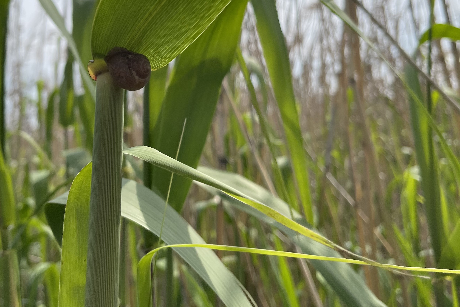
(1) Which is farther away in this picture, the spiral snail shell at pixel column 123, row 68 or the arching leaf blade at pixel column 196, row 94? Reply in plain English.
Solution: From the camera's viewpoint, the farther of the spiral snail shell at pixel column 123, row 68 and the arching leaf blade at pixel column 196, row 94 is the arching leaf blade.
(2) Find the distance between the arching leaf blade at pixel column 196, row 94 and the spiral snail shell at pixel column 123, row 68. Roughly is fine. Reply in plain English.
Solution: Straight-line distance, the arching leaf blade at pixel column 196, row 94 to the spiral snail shell at pixel column 123, row 68: 0.12 metres.
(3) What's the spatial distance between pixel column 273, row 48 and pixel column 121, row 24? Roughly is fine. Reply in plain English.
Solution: Going straight from pixel column 273, row 48 to pixel column 121, row 24 covers 0.16 metres.
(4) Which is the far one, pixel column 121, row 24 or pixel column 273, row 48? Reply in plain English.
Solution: Of the two, pixel column 121, row 24 and pixel column 273, row 48, the farther is pixel column 273, row 48.
